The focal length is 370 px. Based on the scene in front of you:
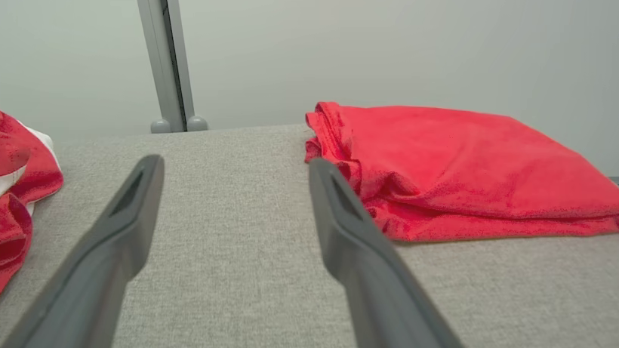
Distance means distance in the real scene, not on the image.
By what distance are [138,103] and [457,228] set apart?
56.7cm

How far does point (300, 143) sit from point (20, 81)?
0.553 m

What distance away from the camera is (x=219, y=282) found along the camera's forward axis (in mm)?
215

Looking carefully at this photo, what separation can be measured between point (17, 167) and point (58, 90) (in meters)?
0.477

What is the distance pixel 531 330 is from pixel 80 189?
314 mm

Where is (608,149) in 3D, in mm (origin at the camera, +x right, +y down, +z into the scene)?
(587, -52, 824)

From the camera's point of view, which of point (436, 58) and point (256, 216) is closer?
point (256, 216)

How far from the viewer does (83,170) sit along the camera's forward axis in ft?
1.005

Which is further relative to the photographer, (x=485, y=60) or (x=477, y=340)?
(x=485, y=60)

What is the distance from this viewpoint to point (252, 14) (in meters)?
0.568

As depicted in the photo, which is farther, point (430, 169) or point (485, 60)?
point (485, 60)

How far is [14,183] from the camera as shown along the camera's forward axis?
0.692ft

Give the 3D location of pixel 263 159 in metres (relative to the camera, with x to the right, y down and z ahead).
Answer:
(-0.041, -0.013, 0.330)

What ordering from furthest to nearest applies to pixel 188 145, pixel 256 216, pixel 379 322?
pixel 188 145, pixel 256 216, pixel 379 322

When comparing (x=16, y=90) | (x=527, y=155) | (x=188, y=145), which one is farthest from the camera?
(x=16, y=90)

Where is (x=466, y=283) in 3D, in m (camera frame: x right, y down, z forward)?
(0.087, 0.061, 0.232)

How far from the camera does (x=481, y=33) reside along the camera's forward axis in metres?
0.646

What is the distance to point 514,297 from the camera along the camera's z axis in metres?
0.226

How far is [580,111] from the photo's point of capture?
0.763 metres

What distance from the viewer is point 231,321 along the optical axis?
0.647ft

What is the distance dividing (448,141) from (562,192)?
0.266 ft

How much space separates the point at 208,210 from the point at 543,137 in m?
0.286

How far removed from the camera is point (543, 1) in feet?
2.068
